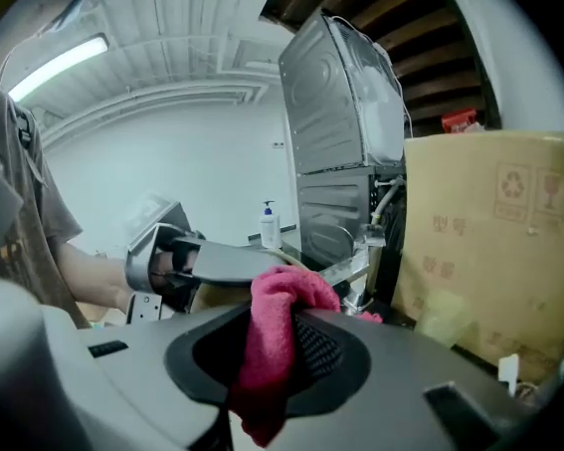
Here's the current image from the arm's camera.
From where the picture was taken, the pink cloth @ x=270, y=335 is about 3.1 inches away.
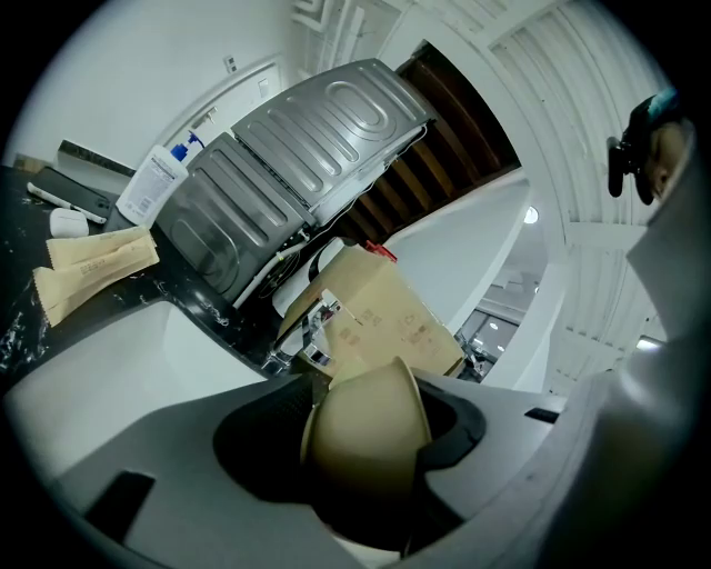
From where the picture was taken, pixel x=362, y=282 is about 15.9 inches away.
